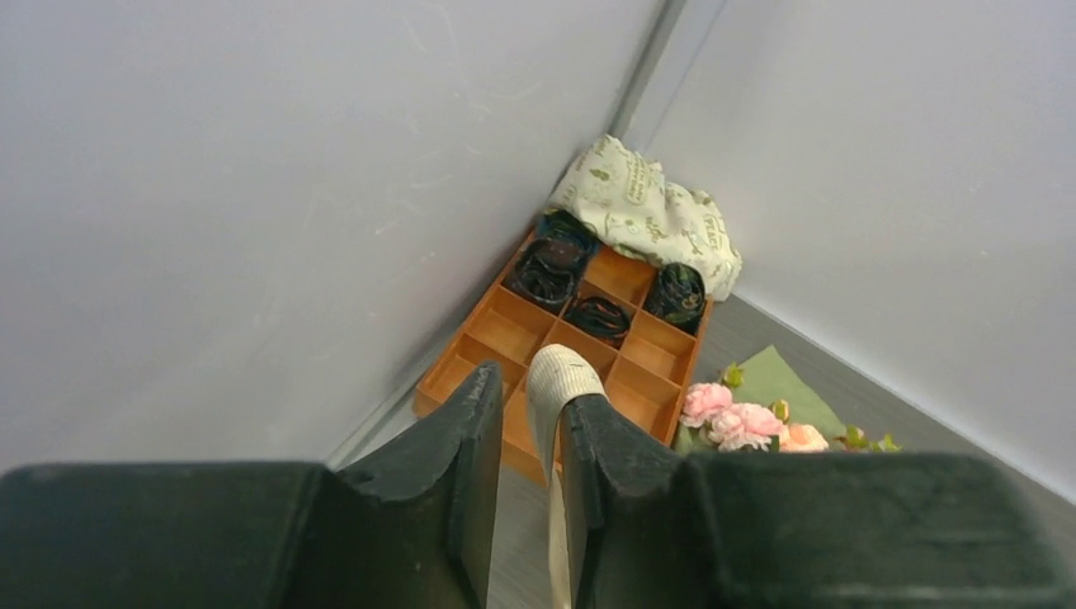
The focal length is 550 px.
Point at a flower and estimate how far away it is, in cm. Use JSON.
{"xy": [707, 399], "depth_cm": 62.9}
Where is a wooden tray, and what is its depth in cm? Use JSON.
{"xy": [643, 368], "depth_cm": 64.8}
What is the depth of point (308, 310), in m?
0.366
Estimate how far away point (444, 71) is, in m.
0.340
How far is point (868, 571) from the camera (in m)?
0.030
